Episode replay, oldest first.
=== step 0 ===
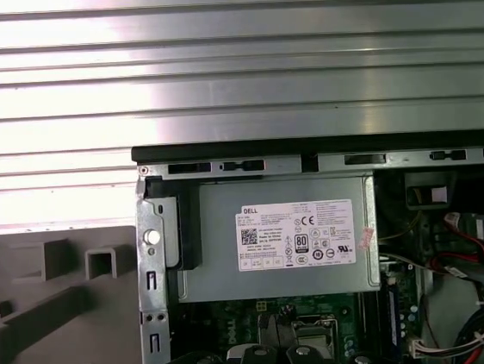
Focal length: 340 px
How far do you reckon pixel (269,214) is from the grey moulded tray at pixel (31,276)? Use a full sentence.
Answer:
Measured point to point, pixel (269,214) and the grey moulded tray at pixel (31,276) are 27.0 cm apart.
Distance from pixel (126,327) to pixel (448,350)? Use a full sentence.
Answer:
A string stretched from pixel (448,350) to pixel (126,327) would measure 32.6 cm.
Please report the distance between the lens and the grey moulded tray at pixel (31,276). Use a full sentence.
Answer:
From the viewpoint of this photo, the grey moulded tray at pixel (31,276) is 34.4 cm away.
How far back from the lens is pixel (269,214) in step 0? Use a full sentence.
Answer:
The z-distance from the camera to pixel (269,214) in step 0 is 22.2 cm.
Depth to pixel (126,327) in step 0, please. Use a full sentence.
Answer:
The distance between the lens and pixel (126,327) in step 0 is 36.8 cm.
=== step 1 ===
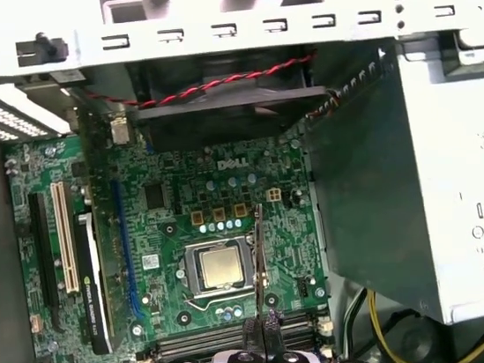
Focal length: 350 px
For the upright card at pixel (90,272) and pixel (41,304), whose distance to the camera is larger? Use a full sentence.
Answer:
From the camera's viewpoint, the farther of the upright card at pixel (90,272) and pixel (41,304) is pixel (41,304).
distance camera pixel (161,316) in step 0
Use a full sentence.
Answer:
The range from the camera to pixel (161,316) in step 0 is 20.7 cm.
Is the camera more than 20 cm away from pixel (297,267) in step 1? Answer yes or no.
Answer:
Yes
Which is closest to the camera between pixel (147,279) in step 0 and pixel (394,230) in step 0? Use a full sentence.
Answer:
Of pixel (147,279) in step 0 and pixel (394,230) in step 0, the one in front from the camera's view is pixel (147,279) in step 0.
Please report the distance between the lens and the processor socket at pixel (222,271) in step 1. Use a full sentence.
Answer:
Measured from the camera, the processor socket at pixel (222,271) in step 1 is 28.7 cm away.
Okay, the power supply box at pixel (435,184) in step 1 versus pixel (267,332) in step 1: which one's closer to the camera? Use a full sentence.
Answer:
Depth-wise, of the power supply box at pixel (435,184) in step 1 and pixel (267,332) in step 1, the nearer is pixel (267,332) in step 1.
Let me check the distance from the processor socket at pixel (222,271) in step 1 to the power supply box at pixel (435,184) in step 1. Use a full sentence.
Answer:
The distance from the processor socket at pixel (222,271) in step 1 to the power supply box at pixel (435,184) in step 1 is 17.7 cm.
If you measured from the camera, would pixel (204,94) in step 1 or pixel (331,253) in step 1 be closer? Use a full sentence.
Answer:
The nearer to the camera, of pixel (204,94) in step 1 and pixel (331,253) in step 1, is pixel (204,94) in step 1.
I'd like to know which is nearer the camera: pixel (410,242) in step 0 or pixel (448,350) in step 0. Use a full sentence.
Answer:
In the depth comparison of pixel (410,242) in step 0 and pixel (448,350) in step 0, the closer one is pixel (448,350) in step 0.
